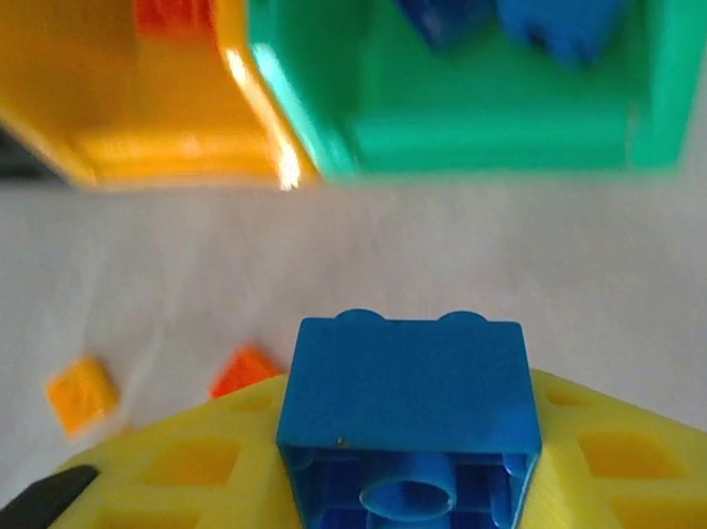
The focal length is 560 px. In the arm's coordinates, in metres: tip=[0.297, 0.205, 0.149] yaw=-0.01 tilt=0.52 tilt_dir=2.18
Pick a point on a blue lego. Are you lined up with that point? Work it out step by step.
Blue lego: pixel (410, 432)
Spot straight below the gripper: (407, 403)
Offset right in the image ≈ 0.008 m
Offset up in the image ≈ 0.006 m (measured in the arm's xy plane; from this camera angle, the point appears below the landing spot)
Image right, in the arm's axes = (cos(yaw), sin(yaw)) = (cos(-0.01), sin(-0.01)) = (1.000, -0.010)
Image up, in the arm's axes = (-sin(yaw), cos(yaw)) = (0.010, 1.000)
Move = offset right × image right + offset up × image up = 0.008 × (1.000, -0.010) + 0.006 × (0.010, 1.000) = (0.008, 0.006) m
Goal = tip + move = (0.297, 0.205) + (0.008, 0.006) = (0.305, 0.211) m
Length of the move = √(0.008² + 0.006²) = 0.010 m
Lined up (within 0.02 m)? 0.010 < 0.02, so yes
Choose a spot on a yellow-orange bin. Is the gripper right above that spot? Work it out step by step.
Yellow-orange bin: pixel (116, 105)
Spot straight below the gripper: (407, 403)
Offset right in the image ≈ -0.176 m
Offset up in the image ≈ 0.069 m
Image right, in the arm's axes = (cos(yaw), sin(yaw)) = (cos(-0.01), sin(-0.01)) = (1.000, -0.010)
Image up, in the arm's axes = (-sin(yaw), cos(yaw)) = (0.010, 1.000)
Move = offset right × image right + offset up × image up = -0.176 × (1.000, -0.010) + 0.069 × (0.010, 1.000) = (-0.175, 0.071) m
Goal = tip + move = (0.297, 0.205) + (-0.175, 0.071) = (0.122, 0.276) m
Length of the move = √((-0.175)² + 0.071²) = 0.189 m
Lined up (within 0.02 m)? 0.189 ≥ 0.02, so no
